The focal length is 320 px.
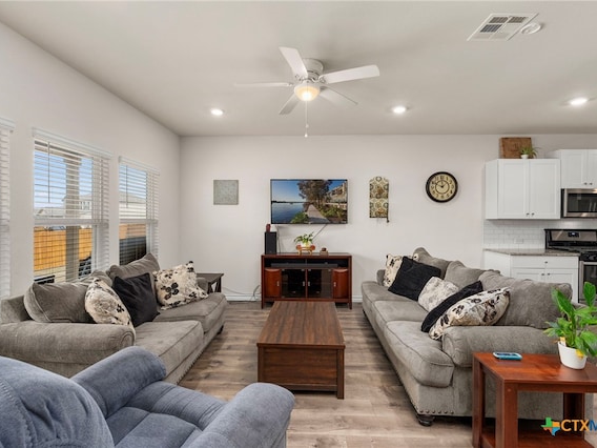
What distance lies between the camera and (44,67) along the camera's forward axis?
2.49m

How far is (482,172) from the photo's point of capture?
507cm

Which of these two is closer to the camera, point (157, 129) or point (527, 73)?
point (527, 73)

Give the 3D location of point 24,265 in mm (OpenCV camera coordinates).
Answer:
(-2034, 308, 2347)

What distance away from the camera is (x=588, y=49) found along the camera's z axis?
2.49 metres

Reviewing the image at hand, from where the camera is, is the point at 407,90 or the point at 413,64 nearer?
the point at 413,64

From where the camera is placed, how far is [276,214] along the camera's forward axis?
203 inches

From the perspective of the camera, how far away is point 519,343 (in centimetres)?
199

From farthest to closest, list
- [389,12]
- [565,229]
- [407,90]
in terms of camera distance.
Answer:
[565,229]
[407,90]
[389,12]

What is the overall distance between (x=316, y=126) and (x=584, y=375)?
391 cm

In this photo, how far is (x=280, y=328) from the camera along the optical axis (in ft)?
8.86

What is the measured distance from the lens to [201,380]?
2.63m

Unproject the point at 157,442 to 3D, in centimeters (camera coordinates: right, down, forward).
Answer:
(-54, 84, 122)

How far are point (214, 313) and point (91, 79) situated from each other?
255 centimetres

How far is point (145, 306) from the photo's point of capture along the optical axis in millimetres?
2762

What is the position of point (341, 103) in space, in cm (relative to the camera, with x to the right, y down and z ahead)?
(39, -112, 296)

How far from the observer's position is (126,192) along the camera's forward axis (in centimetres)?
371

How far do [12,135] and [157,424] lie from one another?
2.24 m

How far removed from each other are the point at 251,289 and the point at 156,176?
2279mm

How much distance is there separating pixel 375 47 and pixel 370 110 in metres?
1.53

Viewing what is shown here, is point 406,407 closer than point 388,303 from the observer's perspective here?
Yes

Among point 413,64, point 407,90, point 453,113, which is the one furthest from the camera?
point 453,113

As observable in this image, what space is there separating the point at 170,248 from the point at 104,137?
208cm
